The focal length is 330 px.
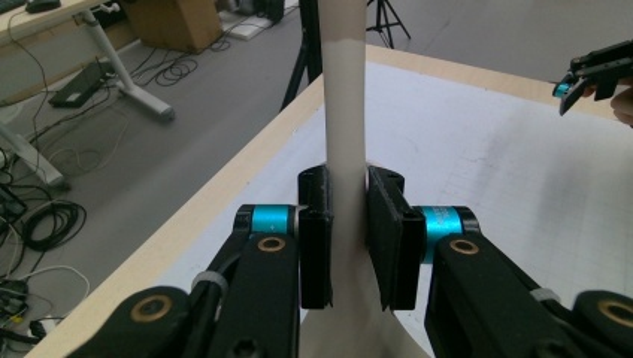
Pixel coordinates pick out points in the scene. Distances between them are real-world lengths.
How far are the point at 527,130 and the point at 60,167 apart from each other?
1826mm

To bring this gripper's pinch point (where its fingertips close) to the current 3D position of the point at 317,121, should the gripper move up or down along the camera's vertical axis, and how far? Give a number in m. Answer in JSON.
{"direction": "up", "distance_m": 0.111}

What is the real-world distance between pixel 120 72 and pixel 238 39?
0.784 metres

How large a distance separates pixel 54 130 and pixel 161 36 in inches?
34.67

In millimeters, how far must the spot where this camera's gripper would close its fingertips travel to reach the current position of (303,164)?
408

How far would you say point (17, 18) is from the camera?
1.053m

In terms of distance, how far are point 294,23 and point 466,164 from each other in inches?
81.99

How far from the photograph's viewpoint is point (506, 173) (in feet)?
1.548

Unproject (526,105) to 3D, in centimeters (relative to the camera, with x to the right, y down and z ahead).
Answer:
(36.9, -13.0, 56.6)

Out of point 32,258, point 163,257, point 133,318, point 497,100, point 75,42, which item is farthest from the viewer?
point 75,42

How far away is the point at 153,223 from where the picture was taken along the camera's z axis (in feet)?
4.111

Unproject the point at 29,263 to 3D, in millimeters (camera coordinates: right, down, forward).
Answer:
(-1061, 311, 1186)

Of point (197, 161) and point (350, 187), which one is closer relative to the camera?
point (350, 187)

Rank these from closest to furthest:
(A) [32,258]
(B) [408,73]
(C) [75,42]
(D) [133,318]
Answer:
1. (D) [133,318]
2. (B) [408,73]
3. (A) [32,258]
4. (C) [75,42]

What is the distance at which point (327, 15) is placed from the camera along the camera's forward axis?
0.094 m

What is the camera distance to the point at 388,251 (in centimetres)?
8.1

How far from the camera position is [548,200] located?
0.436m

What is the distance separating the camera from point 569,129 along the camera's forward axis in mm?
520

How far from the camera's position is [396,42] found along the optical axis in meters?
1.962

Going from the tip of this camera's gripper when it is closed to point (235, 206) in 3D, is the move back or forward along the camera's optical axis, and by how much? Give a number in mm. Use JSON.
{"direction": "forward", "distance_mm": 362}

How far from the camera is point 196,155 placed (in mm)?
1471

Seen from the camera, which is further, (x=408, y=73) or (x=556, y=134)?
(x=408, y=73)

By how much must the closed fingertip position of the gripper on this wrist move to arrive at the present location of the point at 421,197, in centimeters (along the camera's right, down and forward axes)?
(13.9, 1.9, 34.4)

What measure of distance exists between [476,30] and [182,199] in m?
1.935

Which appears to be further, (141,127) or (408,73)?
(141,127)

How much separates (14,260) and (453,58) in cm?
220.6

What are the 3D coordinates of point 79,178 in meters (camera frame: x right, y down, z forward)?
(-1.067, -0.003, 1.448)
